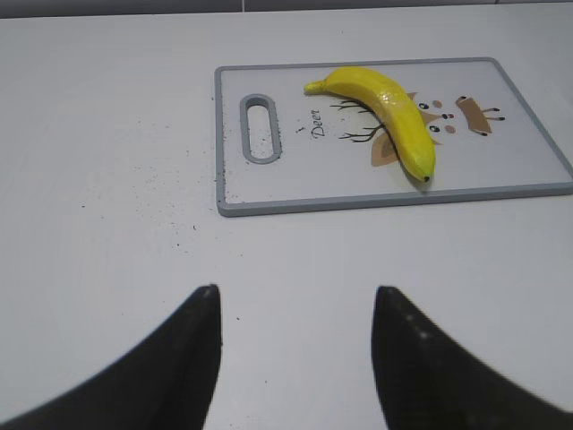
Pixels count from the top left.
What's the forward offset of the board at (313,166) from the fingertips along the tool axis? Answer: 12.9 in
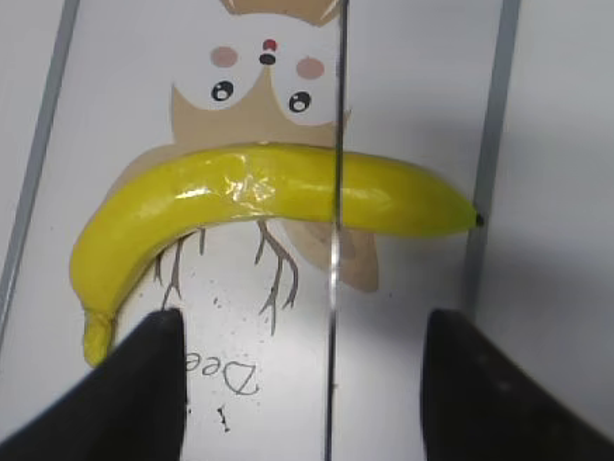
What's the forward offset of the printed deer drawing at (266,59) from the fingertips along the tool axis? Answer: 8.7 in
